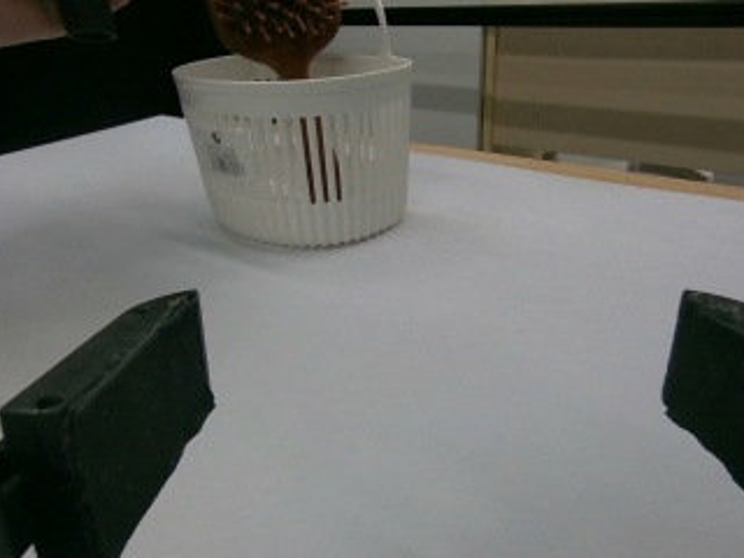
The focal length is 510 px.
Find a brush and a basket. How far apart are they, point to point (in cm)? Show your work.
Brush: at (277, 29), depth ≈ 31.2 cm
Basket: at (298, 149), depth ≈ 28.7 cm
Offset in the image plane ≈ 8.4 cm
Depth offset = 31.2 − 28.7 = 2.5 cm
Distance = √(offset in the image plane² + depth offset²) = √(8.4² + 2.5²) = 8.8 cm
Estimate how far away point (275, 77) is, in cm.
38.1
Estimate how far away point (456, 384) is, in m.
0.208
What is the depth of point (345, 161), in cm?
29.7
